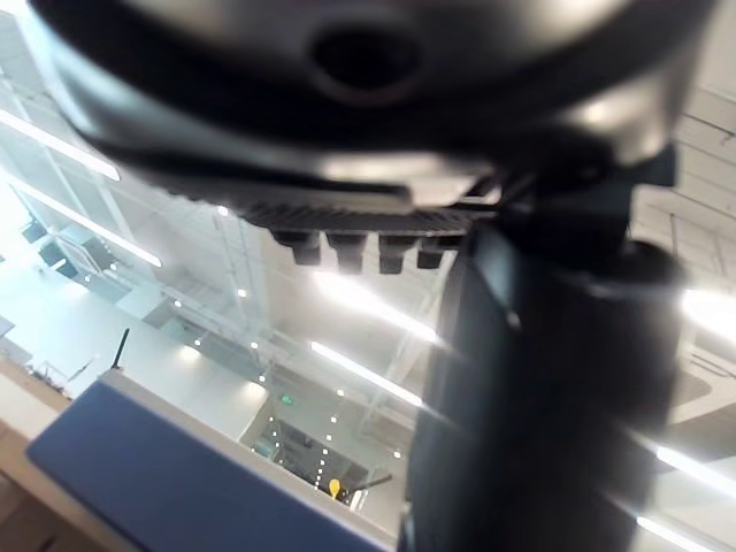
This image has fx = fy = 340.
How far does the camera sit from the surface at (420, 221)? Approximately 6.8 cm.
How far does the camera sit from the surface at (459, 430)? Approximately 5.9 cm.
How far does the camera sit from the surface at (572, 30)? Approximately 4.3 cm.
How far does the camera sit from the surface at (602, 199)? Approximately 5.0 cm.
How far does the camera sit from the surface at (449, 426)? Approximately 6.0 cm.
How far does the camera sit from the surface at (651, 131)? Approximately 4.8 cm.
Looking at this photo, what's the depth of the surface at (514, 161)? Approximately 5.1 cm.
Estimate the real-world distance between the surface at (420, 221) and the surface at (651, 131). Approximately 3.7 cm.
